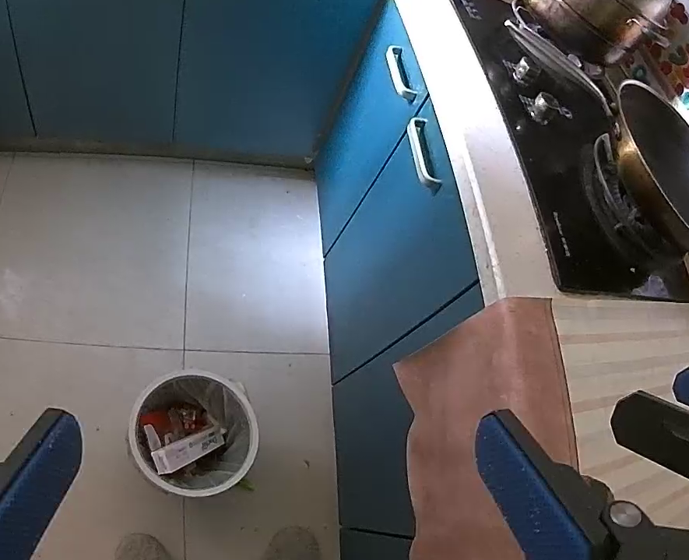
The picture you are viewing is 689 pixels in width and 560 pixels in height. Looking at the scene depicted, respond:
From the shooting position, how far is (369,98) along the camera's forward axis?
39.16 inches

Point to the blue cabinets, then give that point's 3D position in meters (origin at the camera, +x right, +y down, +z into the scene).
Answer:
(396,241), at (0.094, -0.067, 0.853)

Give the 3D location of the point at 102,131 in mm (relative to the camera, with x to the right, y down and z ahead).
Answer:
(-668, -420, 1173)

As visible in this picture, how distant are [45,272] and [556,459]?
1.226 metres

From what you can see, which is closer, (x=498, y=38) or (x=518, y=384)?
(x=518, y=384)

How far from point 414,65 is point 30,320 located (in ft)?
3.539

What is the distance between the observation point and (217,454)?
979 mm

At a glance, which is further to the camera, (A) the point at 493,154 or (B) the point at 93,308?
(B) the point at 93,308

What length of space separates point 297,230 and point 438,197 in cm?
74.1

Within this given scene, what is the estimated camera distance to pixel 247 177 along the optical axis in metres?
1.416

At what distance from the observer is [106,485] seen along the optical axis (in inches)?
37.36

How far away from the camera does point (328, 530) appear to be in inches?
42.56

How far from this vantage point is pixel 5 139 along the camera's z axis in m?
1.114

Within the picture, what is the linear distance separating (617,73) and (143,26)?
42.41 inches

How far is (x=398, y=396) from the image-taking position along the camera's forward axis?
0.800m

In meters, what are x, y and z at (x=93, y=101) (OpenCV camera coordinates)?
(-0.643, -0.469, 1.062)

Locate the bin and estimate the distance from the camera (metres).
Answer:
(194, 435), 0.933 metres

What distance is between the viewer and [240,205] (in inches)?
53.97

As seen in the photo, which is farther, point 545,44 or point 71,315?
point 71,315
